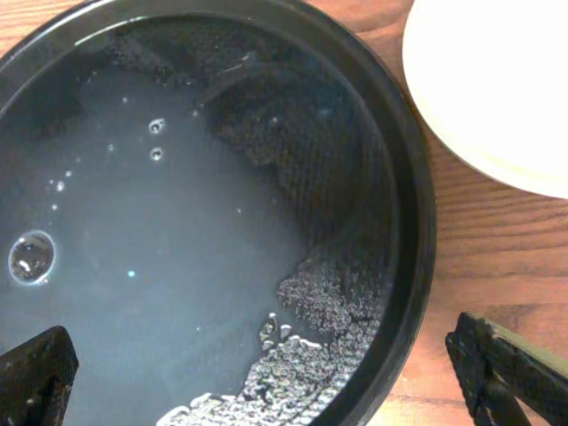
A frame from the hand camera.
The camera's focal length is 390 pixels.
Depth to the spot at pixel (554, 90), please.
9.8 inches

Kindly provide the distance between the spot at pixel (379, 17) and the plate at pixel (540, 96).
4.6 inches

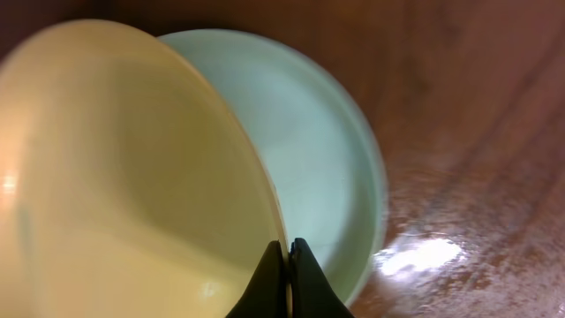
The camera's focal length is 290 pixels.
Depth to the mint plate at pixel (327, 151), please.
6.7 inches

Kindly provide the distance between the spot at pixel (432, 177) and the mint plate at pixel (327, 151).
2.6 inches

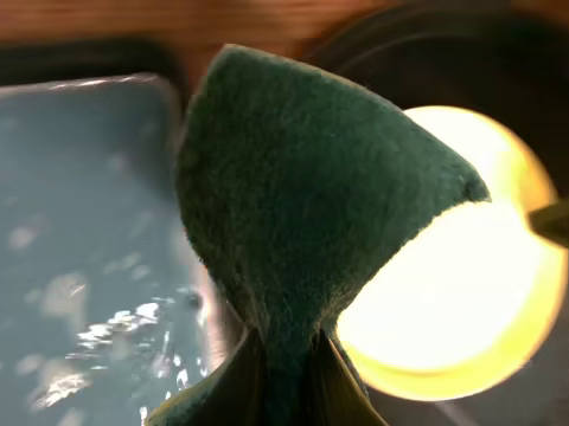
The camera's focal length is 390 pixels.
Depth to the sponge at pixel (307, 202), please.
3.3 inches

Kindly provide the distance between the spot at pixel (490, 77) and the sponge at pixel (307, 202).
10.2 inches

